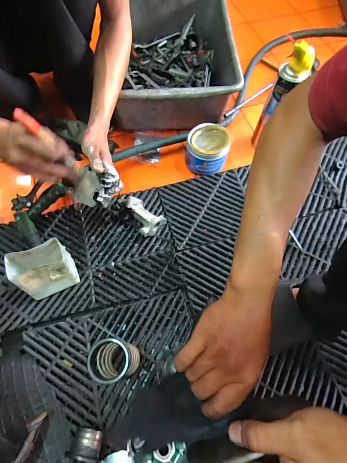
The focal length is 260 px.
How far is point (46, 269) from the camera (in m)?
0.478
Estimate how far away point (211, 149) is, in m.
0.605
